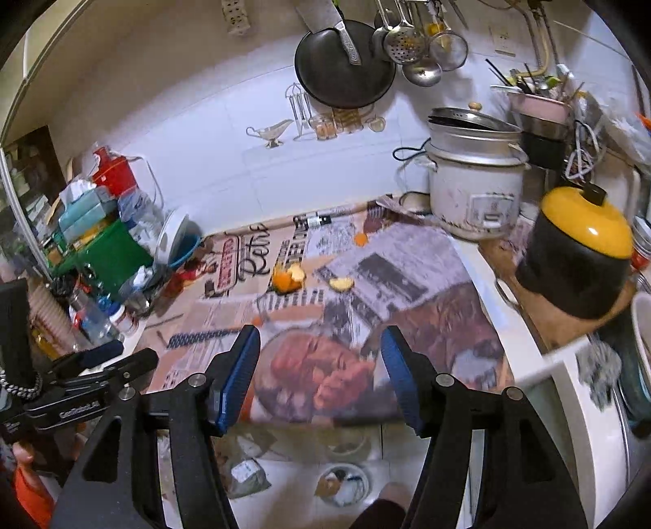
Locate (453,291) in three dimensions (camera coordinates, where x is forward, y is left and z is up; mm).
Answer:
(408, -246, -41)

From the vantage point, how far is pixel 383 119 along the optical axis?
549 millimetres

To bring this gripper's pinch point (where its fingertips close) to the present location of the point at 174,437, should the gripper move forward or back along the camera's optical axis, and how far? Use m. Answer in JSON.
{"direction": "back", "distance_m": 0.079}

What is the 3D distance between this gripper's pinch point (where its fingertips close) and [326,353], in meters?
0.269

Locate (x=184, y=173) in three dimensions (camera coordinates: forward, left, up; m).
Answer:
(0.652, 0.414, 0.294)

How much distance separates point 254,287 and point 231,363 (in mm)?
483

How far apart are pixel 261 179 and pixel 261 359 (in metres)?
0.495

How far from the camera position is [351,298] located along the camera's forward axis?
46.0 cm

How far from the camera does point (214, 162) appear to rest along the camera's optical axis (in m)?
0.634

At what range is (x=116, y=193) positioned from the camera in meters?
0.582

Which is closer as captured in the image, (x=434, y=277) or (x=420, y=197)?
(x=434, y=277)

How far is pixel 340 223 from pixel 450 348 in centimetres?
46.4

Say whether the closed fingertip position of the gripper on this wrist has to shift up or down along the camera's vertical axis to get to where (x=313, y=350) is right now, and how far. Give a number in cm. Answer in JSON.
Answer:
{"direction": "down", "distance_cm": 9.6}

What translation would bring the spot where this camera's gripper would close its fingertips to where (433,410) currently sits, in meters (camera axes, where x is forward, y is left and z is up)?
(-0.065, -0.036, -0.009)

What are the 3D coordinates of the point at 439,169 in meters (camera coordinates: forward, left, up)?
(0.458, -0.257, 0.212)

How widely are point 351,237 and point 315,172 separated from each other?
209 mm

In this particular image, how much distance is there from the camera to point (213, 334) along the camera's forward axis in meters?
0.466

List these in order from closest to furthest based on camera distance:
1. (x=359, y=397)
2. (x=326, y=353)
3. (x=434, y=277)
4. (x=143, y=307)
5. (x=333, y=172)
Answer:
(x=359, y=397) < (x=326, y=353) < (x=434, y=277) < (x=143, y=307) < (x=333, y=172)

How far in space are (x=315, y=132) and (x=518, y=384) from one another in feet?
2.256

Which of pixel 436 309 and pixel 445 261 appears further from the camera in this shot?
pixel 445 261

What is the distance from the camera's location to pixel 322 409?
1.007ft

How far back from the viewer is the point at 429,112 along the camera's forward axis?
1.705ft

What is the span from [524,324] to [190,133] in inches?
35.46

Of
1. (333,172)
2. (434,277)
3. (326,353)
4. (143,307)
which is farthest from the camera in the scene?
(333,172)

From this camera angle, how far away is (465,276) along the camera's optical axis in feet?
1.402

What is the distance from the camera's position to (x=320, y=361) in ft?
1.218

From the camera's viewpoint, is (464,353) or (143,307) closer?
(464,353)
